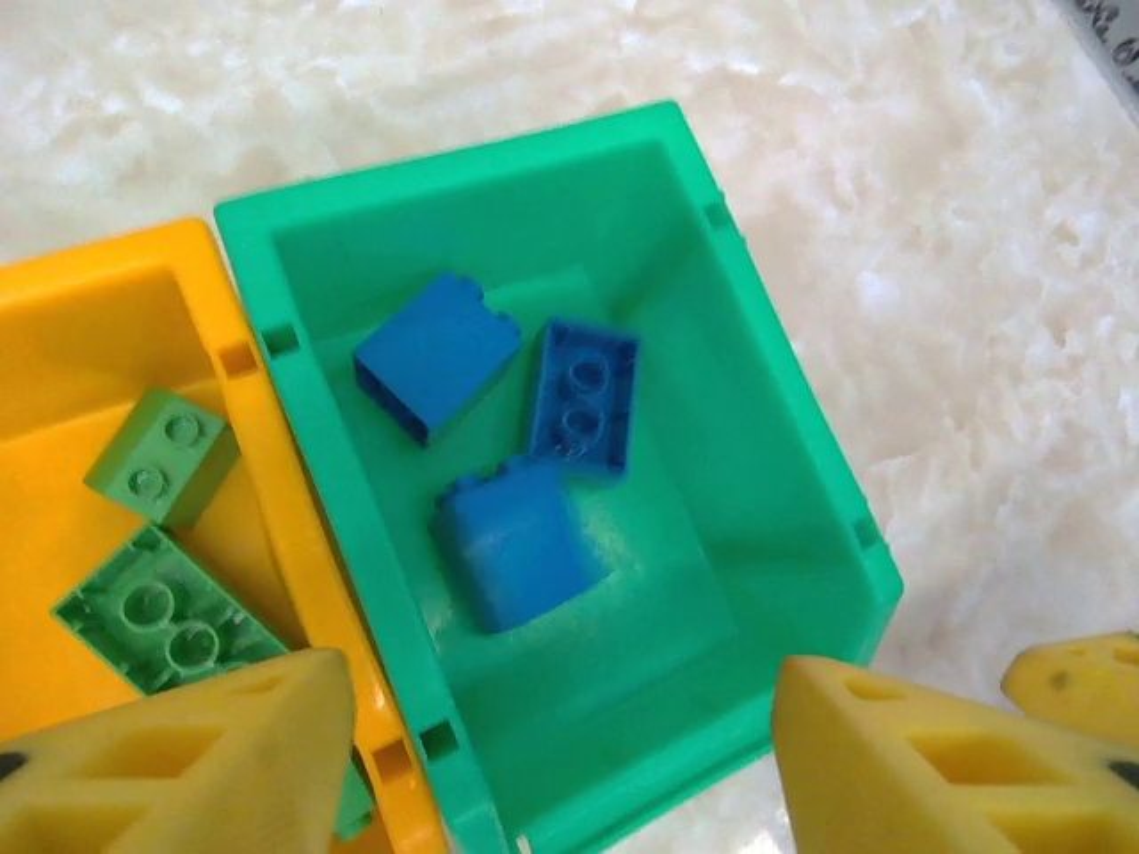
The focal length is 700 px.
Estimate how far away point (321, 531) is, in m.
0.145
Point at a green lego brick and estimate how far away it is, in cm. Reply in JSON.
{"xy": [171, 452], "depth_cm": 18.3}
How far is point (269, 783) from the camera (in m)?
0.070
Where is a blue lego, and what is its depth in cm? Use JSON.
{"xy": [445, 346], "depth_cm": 20.2}
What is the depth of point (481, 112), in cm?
26.0
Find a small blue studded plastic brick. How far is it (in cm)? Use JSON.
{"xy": [508, 529], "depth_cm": 19.8}
